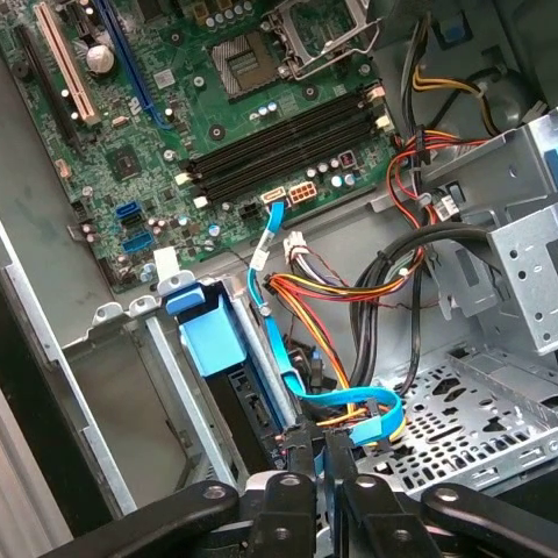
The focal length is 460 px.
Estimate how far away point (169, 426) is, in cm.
34.5
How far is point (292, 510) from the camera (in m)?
0.093
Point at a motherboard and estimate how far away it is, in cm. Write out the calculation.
Pixel: (184, 115)
Edges: (46, 148), (370, 25)
Apparent span = √((370 - 46)² + (148 - 25)²) = 347 px
True span ≈ 25.1 cm
Distance from the camera = focal length · true span / apparent span = 460 · 25.1 / 347 = 33.3 cm
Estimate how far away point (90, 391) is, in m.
0.260
